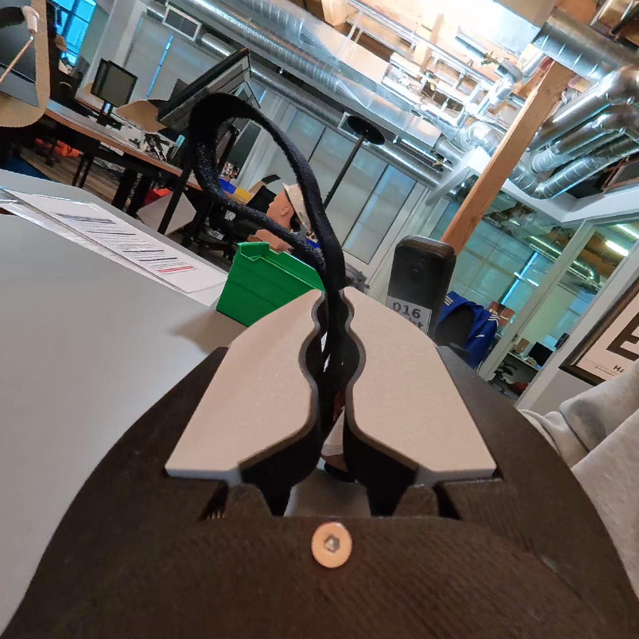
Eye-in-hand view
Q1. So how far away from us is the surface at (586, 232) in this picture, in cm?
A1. It's roughly 335.8 centimeters from the lens.

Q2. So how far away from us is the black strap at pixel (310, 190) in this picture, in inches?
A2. 5.1 inches or so.

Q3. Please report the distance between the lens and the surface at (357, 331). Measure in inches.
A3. Maybe 3.9 inches.

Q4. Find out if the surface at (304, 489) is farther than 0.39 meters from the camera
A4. Nope

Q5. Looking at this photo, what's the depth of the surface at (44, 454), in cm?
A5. Approximately 19.1 centimeters.

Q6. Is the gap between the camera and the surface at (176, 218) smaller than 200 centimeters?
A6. Nope

